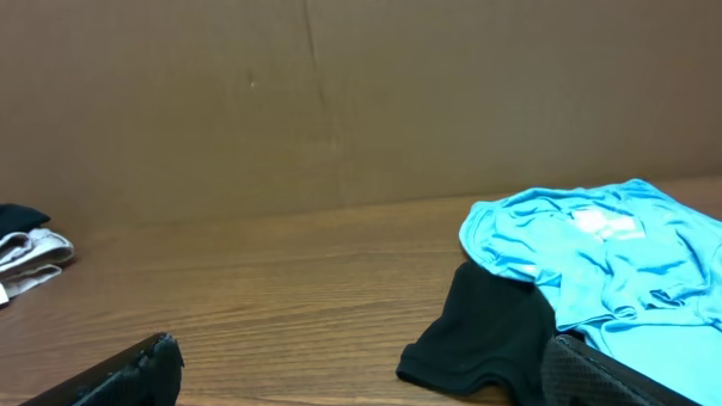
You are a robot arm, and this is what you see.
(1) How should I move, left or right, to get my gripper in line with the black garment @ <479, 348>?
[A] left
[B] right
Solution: B
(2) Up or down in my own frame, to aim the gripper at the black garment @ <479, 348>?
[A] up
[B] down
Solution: B
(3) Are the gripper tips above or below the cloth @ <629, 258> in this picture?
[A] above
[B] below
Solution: B
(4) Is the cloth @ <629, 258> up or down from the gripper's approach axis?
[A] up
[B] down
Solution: B
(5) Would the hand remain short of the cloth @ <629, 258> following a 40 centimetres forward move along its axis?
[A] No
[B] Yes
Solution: A
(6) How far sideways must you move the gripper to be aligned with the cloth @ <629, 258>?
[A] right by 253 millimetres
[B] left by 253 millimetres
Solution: A
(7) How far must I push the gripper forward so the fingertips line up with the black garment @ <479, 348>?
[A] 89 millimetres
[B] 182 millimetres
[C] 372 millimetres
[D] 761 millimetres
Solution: B
